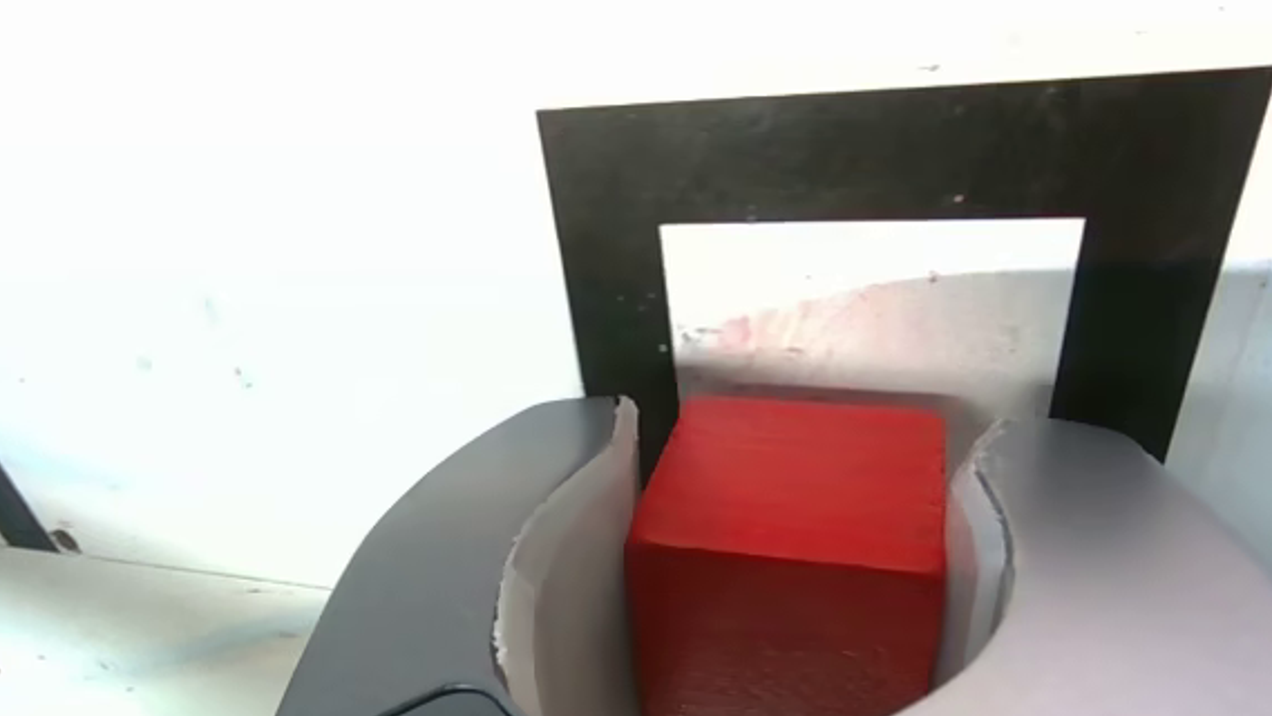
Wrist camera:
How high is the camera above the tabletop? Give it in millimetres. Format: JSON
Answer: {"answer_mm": 131}
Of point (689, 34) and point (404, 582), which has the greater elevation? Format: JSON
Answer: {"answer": "point (404, 582)"}
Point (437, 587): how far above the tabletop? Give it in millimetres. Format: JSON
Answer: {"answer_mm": 77}
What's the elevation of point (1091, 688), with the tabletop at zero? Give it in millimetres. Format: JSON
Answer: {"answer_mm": 79}
